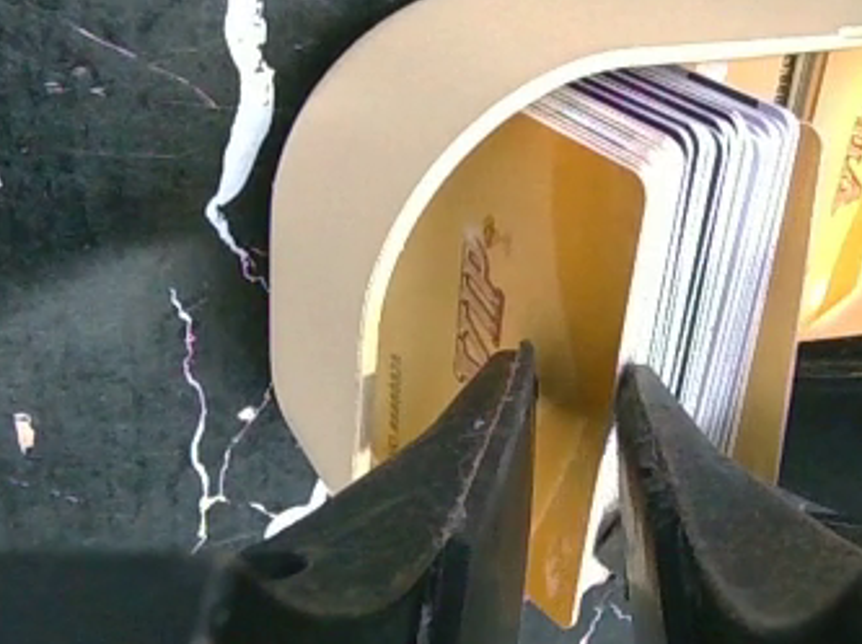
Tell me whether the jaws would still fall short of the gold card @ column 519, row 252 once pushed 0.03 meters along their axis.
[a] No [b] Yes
a
